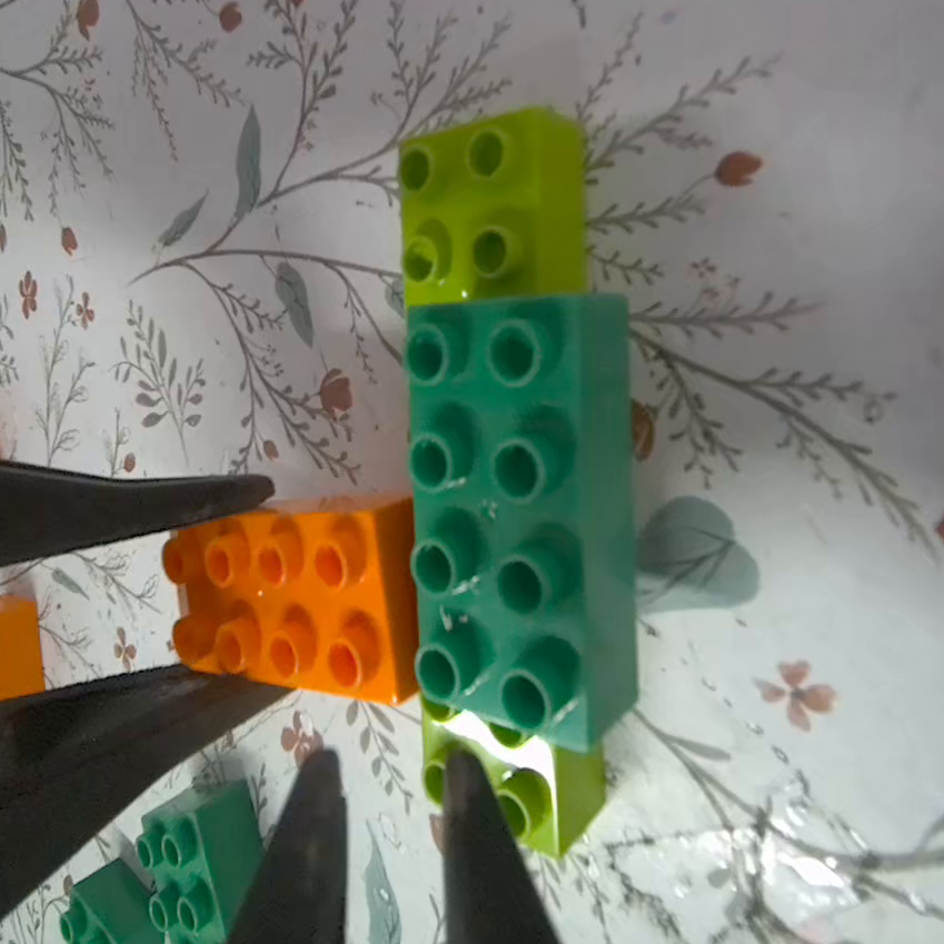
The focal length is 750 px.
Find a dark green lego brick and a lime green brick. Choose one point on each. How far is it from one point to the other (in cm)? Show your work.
Dark green lego brick: at (515, 367), depth ~ 11.5 cm
Lime green brick: at (493, 181), depth ~ 13.0 cm
Gap in the image plane ~ 3.0 cm
Depth gap = 13.0 - 11.5 = 1.5 cm
Straight-line distance = sqrt(gap in the image plane**2 + depth gap**2) = sqrt(3.0**2 + 1.5**2) = 3.4 cm
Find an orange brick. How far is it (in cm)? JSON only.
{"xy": [292, 579], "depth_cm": 14.1}
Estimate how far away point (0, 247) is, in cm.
31.6
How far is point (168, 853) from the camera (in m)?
0.217
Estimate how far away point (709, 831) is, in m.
0.138
